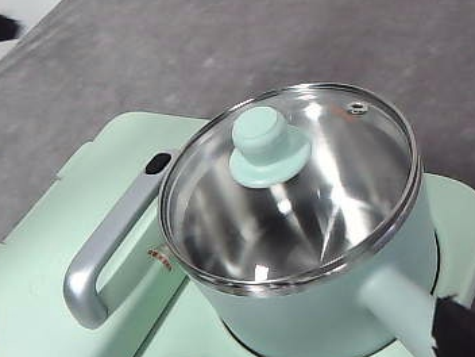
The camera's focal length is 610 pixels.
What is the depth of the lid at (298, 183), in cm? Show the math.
Actual size ≈ 15.5 cm
Edge pixels: (167, 243), (410, 132)
Size in the image = √((410 - 167)² + (243 - 132)²) = 267 px
Distance from the camera = focal length · actual size / size in the image = 610 · 15.5 / 267 = 35.4 cm
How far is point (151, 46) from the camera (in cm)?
84.4
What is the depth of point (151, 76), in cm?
78.8
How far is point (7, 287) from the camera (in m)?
0.47
